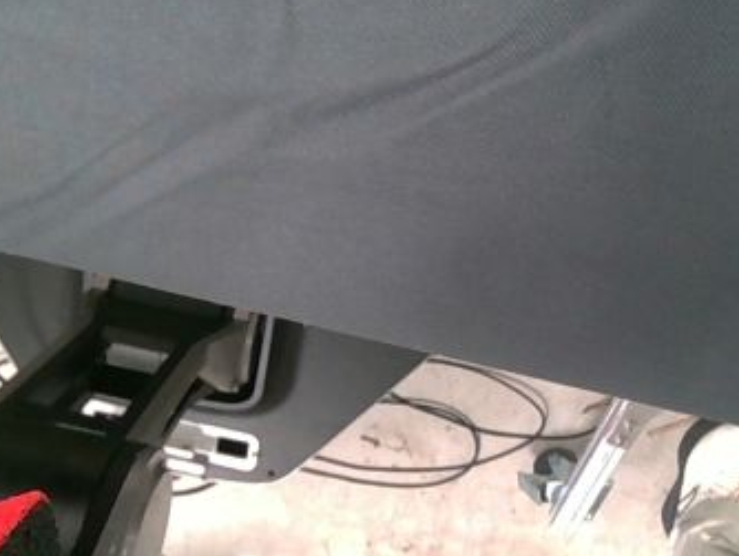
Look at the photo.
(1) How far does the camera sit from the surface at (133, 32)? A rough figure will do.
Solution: 0.2m
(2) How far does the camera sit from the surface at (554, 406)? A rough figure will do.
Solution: 1.3m
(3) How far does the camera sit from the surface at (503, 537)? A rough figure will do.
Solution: 1.4m
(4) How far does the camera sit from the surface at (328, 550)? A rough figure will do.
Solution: 1.5m
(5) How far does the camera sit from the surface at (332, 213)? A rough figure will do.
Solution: 0.2m
